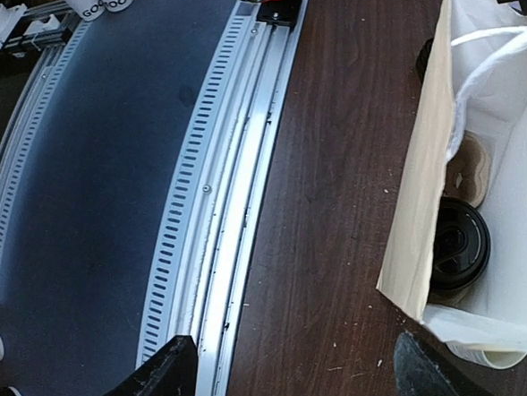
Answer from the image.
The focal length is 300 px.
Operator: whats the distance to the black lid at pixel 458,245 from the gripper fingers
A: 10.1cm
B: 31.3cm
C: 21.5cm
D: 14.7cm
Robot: C
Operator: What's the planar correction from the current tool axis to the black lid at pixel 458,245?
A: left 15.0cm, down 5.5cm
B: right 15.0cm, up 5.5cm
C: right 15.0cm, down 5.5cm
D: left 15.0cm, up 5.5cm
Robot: C
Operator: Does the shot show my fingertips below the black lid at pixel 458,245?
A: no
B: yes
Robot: B
